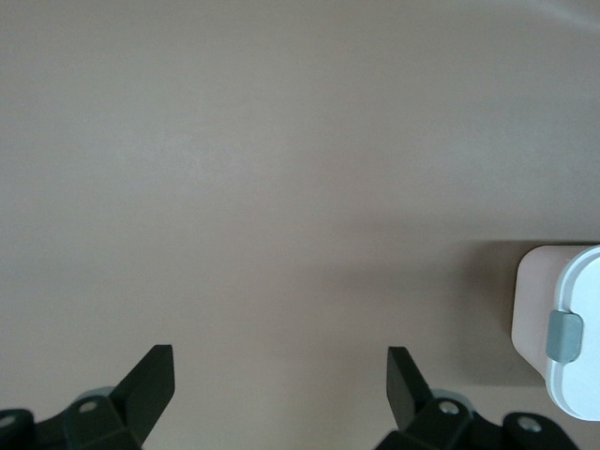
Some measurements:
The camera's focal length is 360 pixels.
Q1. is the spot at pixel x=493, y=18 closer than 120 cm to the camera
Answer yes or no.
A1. yes

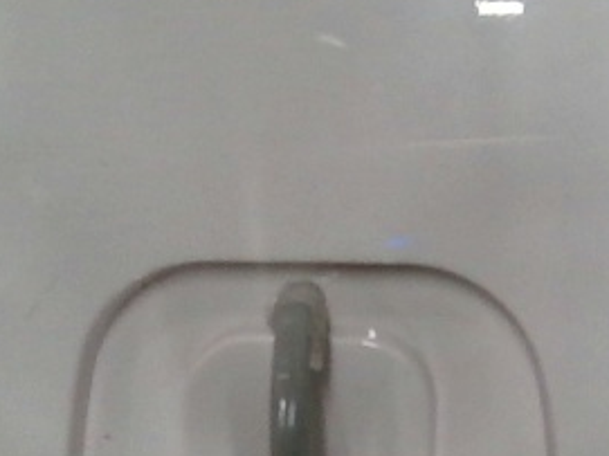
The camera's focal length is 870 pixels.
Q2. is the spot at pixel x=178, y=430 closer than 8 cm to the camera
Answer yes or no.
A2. no

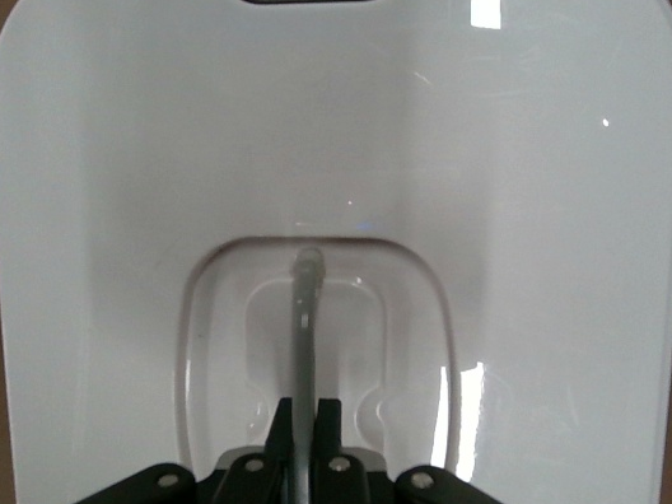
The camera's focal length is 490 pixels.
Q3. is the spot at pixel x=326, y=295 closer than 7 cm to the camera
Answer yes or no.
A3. no

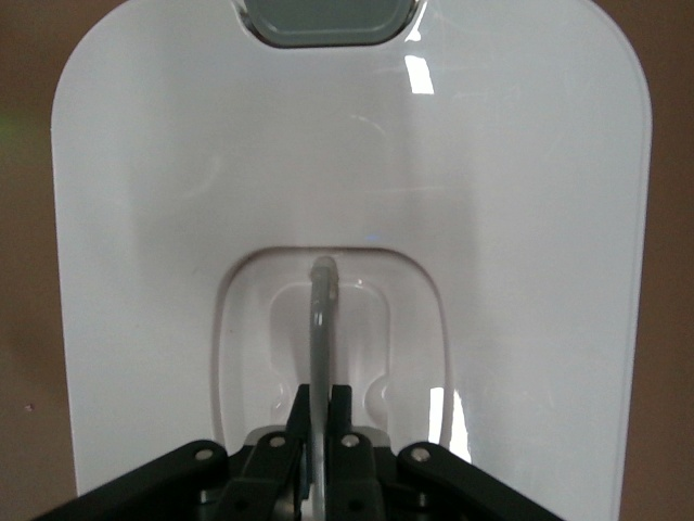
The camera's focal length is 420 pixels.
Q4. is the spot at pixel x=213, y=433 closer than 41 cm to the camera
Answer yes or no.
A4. yes

